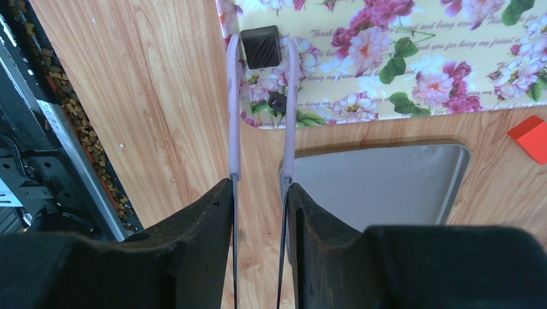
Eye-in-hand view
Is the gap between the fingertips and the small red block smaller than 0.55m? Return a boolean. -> True
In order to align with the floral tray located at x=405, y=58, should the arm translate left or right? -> Right
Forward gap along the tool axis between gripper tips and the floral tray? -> 0.111m
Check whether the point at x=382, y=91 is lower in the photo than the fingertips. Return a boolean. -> False
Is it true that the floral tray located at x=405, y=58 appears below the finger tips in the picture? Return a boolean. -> False
